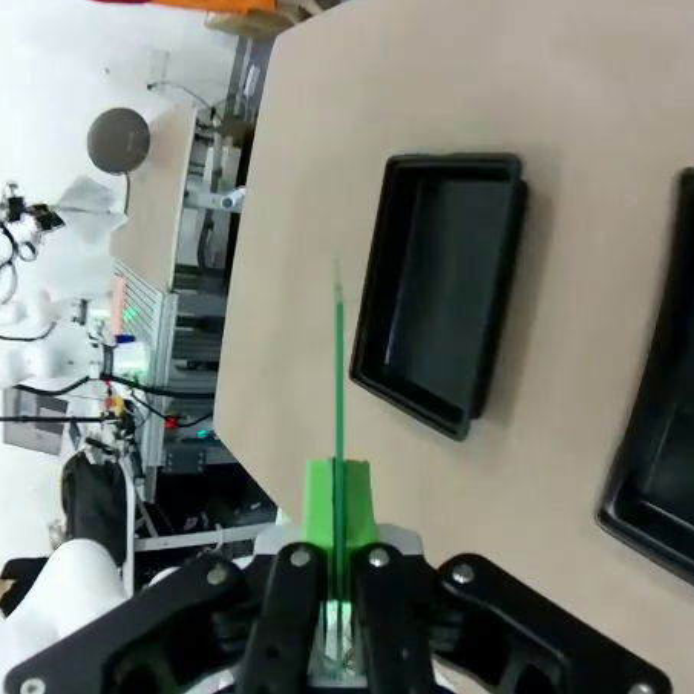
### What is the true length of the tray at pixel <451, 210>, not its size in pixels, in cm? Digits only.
19.0

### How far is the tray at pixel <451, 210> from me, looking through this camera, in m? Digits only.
0.404

